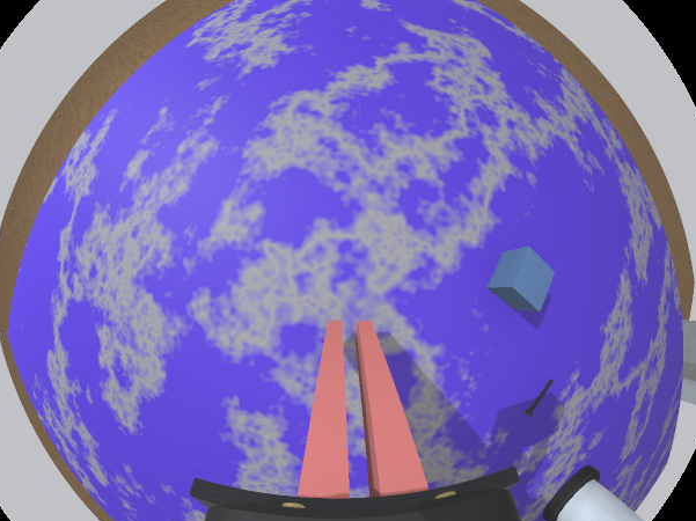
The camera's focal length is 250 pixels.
so is the bolt left of the tool tip or what
Reply YES or NO. Answer: NO
How far left or right, up or down, and forward or back must the fingertips move to reach the cube, in metres? Answer: right: 0.096, up: 0.033, back: 0.006
The spot at pixel (484, 88), left or right of the fingertips, and how much, in metres? Answer: right: 0.123
How far from the tips of my gripper is the spot at pixel (459, 321), in metres? Answer: 0.070
How much up or down, in gripper terms, separates the jaws' aim from the bolt, in metres? Answer: down: 0.057
How far are you from the spot at pixel (261, 212)? Measure from the fingertips. In metres, please. Answer: 0.088
